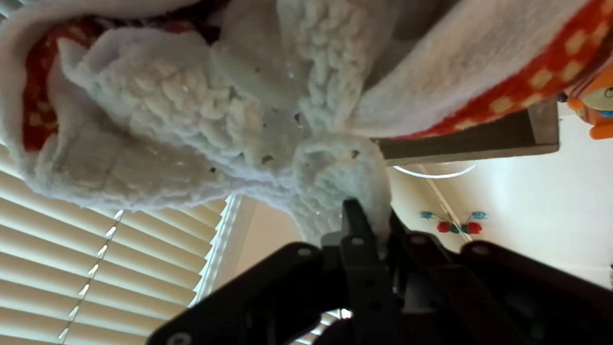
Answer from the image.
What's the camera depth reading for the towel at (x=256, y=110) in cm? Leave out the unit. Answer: 13.0
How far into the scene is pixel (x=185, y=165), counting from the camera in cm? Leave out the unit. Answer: 14.7
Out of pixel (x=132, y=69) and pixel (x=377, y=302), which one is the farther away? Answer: pixel (x=132, y=69)
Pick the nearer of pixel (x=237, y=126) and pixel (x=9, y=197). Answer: pixel (x=237, y=126)
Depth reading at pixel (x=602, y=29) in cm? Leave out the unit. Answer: 10.9
